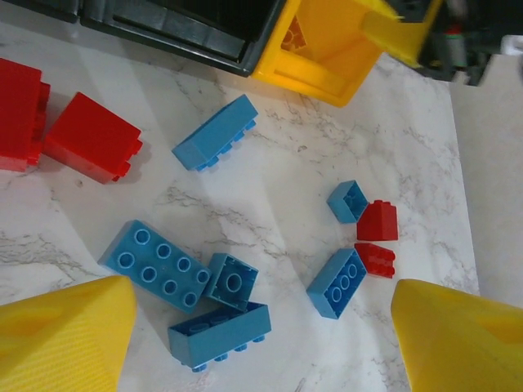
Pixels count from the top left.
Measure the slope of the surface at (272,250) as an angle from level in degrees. 0
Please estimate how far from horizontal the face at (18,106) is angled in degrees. 2
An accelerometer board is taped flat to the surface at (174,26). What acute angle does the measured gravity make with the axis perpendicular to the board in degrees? 48
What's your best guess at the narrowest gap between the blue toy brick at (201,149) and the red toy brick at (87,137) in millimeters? 31
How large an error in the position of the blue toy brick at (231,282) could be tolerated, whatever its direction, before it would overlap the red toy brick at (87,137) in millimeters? 84
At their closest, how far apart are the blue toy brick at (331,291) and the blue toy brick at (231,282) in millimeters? 75
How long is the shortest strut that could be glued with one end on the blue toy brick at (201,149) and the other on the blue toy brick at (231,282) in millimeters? 60
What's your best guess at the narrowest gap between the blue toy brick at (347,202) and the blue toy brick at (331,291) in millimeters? 28
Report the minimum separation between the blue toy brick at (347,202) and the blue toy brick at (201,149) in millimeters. 123
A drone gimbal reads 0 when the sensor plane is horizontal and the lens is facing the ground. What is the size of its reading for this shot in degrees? 39
